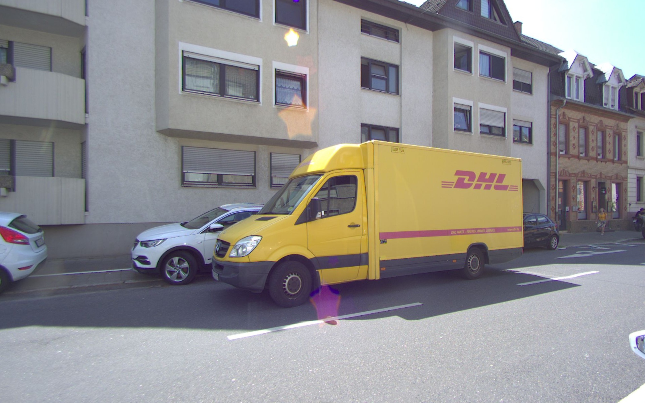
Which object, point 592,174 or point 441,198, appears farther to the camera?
point 592,174

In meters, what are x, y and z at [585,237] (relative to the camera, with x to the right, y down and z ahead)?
(13.49, 1.70, 17.17)

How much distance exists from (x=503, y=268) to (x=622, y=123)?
79.6 ft

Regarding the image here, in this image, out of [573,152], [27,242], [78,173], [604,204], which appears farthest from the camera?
[604,204]

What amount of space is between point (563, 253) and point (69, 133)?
641 inches

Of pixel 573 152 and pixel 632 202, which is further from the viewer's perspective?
pixel 632 202

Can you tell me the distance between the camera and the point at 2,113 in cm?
854

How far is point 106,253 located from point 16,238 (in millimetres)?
3967

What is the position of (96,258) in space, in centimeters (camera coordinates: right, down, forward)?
(-650, 150, 942)

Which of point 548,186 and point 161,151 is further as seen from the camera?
point 548,186

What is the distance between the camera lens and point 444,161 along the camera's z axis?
22.2ft

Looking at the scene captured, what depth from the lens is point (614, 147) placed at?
2362 centimetres

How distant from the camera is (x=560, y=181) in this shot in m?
20.9

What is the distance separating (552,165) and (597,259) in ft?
40.2

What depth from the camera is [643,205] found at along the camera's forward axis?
25338 millimetres

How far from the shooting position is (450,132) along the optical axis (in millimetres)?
15391

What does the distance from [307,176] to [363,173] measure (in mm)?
1002

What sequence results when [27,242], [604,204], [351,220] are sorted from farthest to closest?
[604,204] → [27,242] → [351,220]

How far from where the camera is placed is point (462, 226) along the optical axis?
22.9ft

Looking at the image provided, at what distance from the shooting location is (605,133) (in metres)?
22.8

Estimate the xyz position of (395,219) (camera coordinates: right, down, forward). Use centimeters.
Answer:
(129, 27, 609)

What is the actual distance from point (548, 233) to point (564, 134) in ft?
35.2

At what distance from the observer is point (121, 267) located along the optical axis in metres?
8.22
